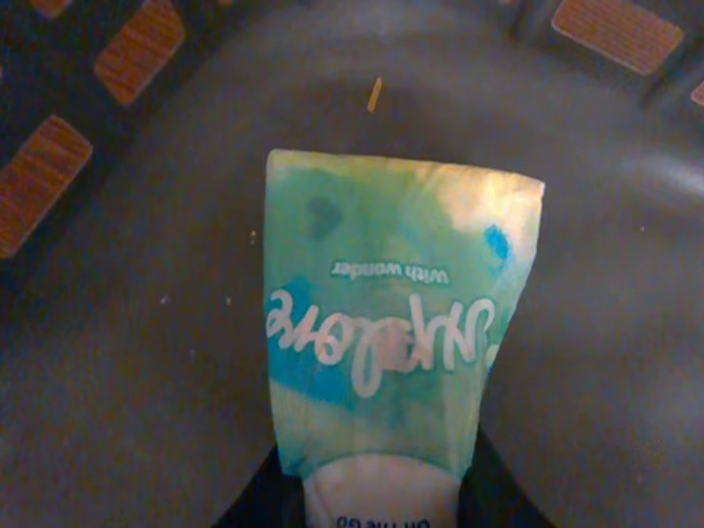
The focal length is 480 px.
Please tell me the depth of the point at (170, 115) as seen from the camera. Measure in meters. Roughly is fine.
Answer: 0.11m
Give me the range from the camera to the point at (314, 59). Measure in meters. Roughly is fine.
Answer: 0.12m
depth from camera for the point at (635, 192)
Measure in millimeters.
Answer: 111mm
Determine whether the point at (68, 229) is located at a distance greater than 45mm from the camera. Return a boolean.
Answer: true
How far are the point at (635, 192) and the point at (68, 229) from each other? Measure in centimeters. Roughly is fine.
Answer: 13cm
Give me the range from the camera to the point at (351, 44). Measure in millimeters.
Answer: 119mm
